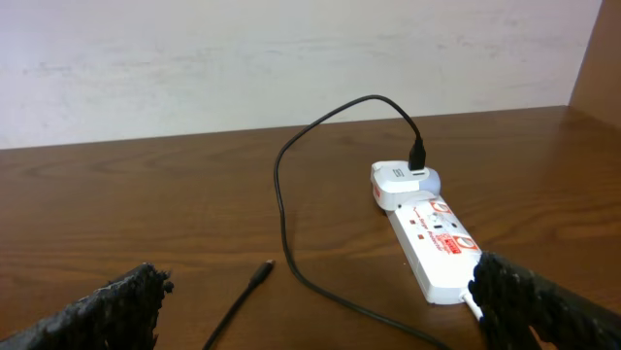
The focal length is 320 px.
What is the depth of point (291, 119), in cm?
60.5
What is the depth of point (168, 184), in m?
0.460
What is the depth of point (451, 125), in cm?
57.8
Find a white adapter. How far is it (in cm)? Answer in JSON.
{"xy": [441, 248], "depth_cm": 29.2}
